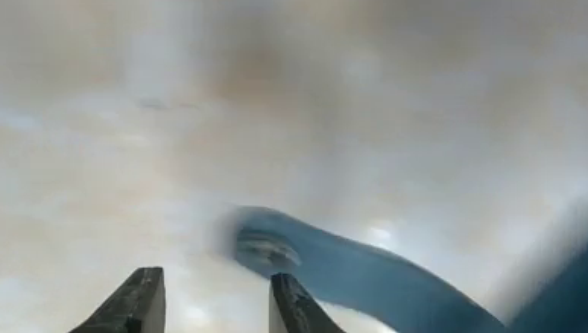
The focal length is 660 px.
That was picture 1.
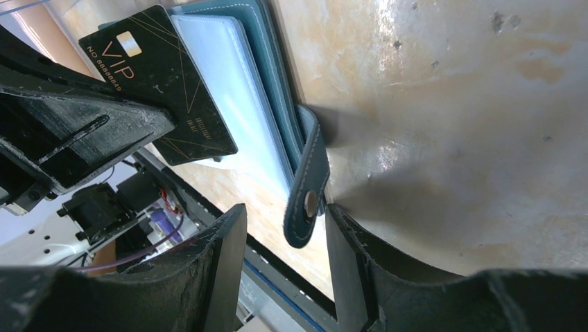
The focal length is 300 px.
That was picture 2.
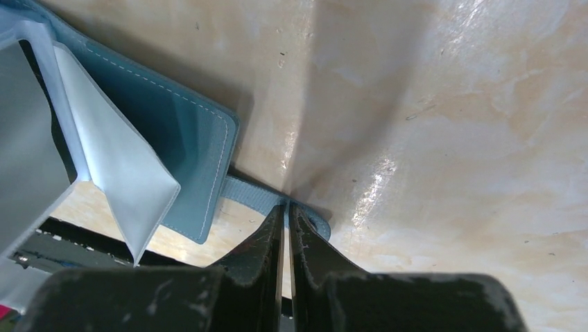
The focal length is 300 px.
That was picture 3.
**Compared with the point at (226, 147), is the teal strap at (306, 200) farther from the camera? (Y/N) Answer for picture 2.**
N

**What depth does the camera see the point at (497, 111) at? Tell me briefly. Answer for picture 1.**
229 mm or so.

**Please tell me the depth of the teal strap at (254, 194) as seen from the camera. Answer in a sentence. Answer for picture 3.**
It's 149 mm away.

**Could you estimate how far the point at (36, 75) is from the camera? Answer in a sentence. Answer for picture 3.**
The camera is 118 mm from the point at (36, 75).

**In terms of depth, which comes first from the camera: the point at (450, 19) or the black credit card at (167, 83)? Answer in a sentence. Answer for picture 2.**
The point at (450, 19) is in front.

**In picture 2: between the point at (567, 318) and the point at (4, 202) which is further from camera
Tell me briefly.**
the point at (4, 202)

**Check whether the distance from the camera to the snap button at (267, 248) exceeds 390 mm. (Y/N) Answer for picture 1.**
N

